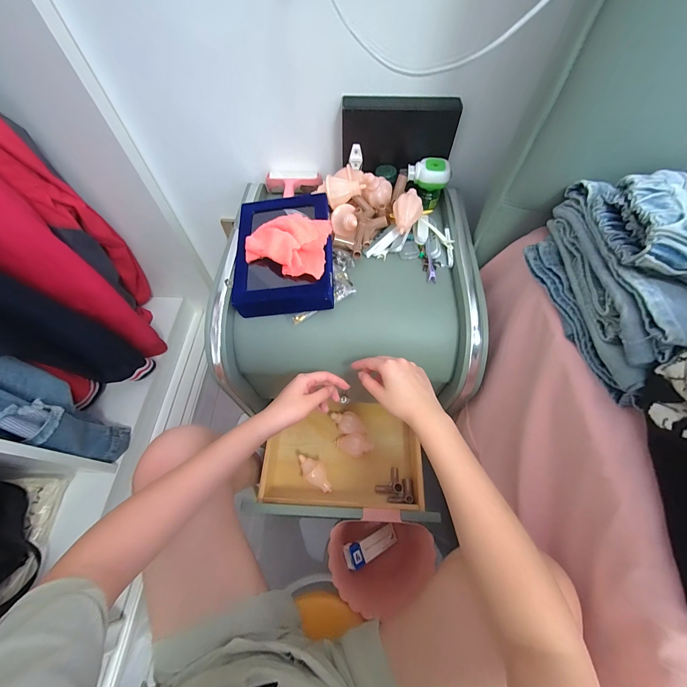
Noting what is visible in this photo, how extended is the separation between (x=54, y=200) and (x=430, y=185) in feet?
2.34

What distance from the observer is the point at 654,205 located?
309 mm

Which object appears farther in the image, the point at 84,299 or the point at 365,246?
the point at 84,299

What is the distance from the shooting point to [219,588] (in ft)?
1.44

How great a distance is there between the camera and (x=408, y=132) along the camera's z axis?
0.53 metres

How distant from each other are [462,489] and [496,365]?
0.825ft

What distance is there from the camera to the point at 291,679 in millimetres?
343

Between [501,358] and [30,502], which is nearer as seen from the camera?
[501,358]

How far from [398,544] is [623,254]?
24.22 inches

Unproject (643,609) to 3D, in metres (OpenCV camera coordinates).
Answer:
(0.259, 0.229, 0.259)

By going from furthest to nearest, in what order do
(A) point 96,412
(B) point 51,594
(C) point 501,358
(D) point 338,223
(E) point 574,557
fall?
(A) point 96,412 > (D) point 338,223 > (C) point 501,358 > (E) point 574,557 > (B) point 51,594

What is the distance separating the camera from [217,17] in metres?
0.66

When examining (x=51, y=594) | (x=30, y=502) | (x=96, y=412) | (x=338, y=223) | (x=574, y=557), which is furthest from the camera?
(x=96, y=412)

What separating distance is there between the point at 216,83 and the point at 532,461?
1008mm

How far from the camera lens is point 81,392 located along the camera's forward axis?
0.71 metres

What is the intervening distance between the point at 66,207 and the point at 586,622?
1035 mm

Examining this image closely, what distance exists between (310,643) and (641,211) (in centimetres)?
70.8

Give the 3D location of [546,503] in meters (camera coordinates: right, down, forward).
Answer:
(0.264, 0.208, 0.391)

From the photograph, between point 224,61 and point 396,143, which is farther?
point 224,61

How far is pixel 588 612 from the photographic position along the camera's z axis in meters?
0.32

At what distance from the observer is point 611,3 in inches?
15.02

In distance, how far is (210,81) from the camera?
0.70m

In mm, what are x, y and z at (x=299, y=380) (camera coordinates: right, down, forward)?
(-62, 52, 423)
